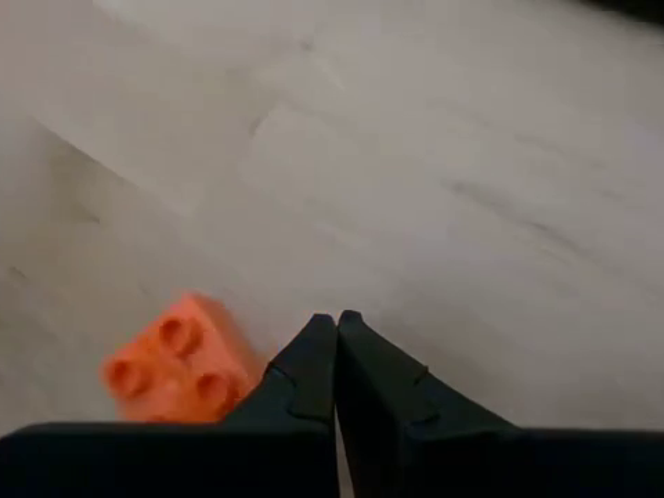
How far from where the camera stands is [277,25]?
0.476ft

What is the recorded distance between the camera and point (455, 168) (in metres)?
0.13

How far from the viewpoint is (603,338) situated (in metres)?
0.11

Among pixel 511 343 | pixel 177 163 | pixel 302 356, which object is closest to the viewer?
pixel 302 356

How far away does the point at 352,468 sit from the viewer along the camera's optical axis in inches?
3.47

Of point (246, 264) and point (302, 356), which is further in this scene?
point (246, 264)

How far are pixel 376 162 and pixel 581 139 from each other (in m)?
0.05

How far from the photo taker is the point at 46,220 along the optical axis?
0.471ft

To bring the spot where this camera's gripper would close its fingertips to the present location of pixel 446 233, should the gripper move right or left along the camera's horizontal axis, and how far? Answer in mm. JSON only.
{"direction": "right", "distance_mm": 29}

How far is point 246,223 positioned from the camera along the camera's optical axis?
0.433 feet

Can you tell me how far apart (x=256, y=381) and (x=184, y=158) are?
0.07 metres

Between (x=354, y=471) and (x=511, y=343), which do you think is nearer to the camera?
(x=354, y=471)

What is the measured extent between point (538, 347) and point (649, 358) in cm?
2.3

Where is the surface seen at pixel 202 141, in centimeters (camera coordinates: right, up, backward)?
(-4.1, 3.4, -14.0)

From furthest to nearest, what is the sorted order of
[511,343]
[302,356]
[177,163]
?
[177,163], [511,343], [302,356]

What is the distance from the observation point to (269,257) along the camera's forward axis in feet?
0.42

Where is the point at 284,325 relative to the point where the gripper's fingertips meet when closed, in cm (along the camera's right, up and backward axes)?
(-1.4, -0.2, -1.4)

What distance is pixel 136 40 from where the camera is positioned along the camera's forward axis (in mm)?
153

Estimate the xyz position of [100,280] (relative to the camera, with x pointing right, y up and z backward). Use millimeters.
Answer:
(-73, -10, -136)

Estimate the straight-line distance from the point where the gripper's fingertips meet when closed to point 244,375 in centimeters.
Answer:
2.6

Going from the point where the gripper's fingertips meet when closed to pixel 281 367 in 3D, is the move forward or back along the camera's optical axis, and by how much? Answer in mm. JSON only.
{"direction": "back", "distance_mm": 36}

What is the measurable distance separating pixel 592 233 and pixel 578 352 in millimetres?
30

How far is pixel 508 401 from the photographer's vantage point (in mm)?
112

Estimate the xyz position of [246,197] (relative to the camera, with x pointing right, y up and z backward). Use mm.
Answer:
(-26, 16, -134)

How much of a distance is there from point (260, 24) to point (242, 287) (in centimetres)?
8.7

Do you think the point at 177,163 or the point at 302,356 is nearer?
the point at 302,356
